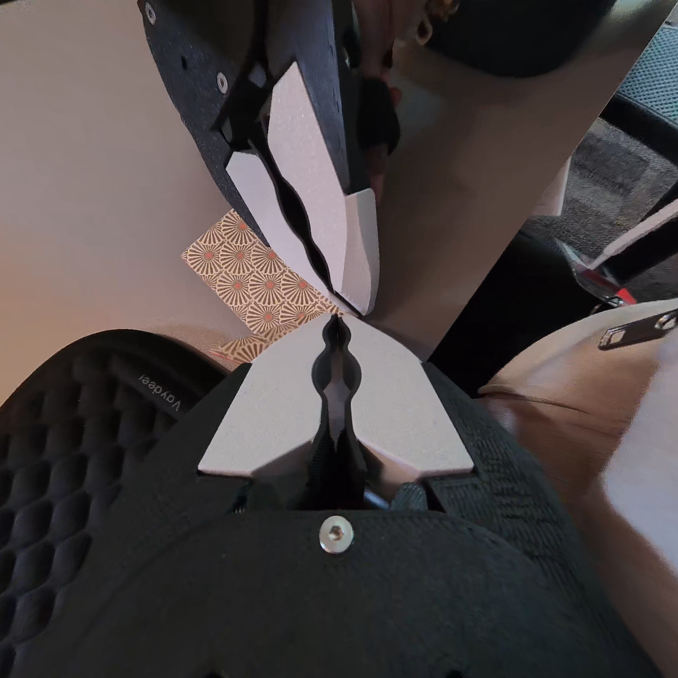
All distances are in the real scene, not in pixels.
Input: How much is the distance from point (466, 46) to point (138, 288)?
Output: roughly 9.5 inches
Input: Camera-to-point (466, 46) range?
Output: roughly 6.7 inches
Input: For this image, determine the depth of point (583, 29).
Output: roughly 6.3 inches
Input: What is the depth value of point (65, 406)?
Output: roughly 5.0 inches
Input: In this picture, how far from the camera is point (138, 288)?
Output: roughly 6.3 inches
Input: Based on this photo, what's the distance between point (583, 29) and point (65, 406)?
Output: roughly 13.1 inches
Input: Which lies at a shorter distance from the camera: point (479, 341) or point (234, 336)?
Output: point (234, 336)
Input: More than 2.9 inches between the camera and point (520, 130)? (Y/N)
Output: Y
